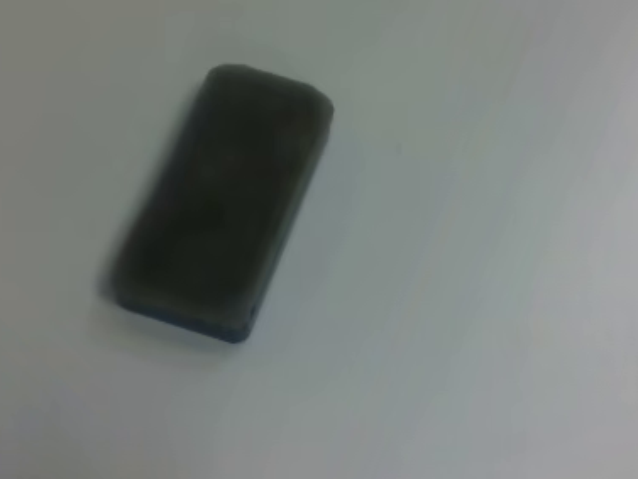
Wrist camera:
range to the spot at pixel <71, 227>	41.0 centimeters
viewer distance to the spot at pixel <143, 476>	36.0 centimeters
closest to lens, the spot at pixel <278, 464> or the spot at pixel <584, 63>	The spot at pixel <278, 464>
depth reading for the spot at pixel <153, 422>	37.0 centimeters
the spot at pixel <469, 14> camera range	46.2 centimeters
the spot at pixel <176, 90> camera range	43.9 centimeters
